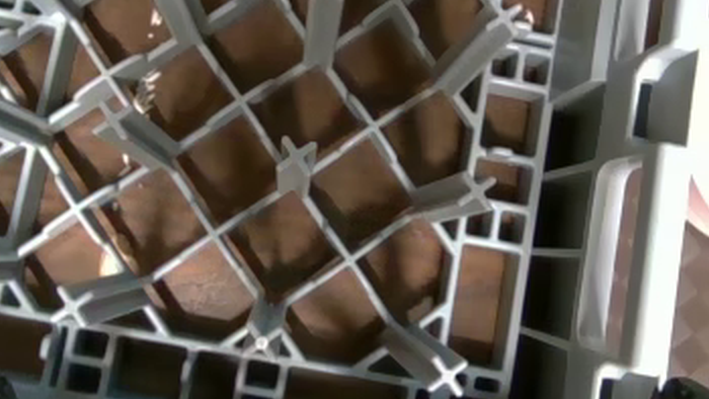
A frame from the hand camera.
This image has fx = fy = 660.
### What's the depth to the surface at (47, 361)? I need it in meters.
That's 0.255 meters.

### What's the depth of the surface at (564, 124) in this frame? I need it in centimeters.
It's roughly 27.4 centimeters from the lens.

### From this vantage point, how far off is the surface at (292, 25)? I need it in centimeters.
27.1 centimeters from the camera.

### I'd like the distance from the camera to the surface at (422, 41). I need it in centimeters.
Roughly 28.2 centimeters from the viewpoint.

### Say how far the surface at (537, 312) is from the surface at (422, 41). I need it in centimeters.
My estimate is 12.2 centimeters.

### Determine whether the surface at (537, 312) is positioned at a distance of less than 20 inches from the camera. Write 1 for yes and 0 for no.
1

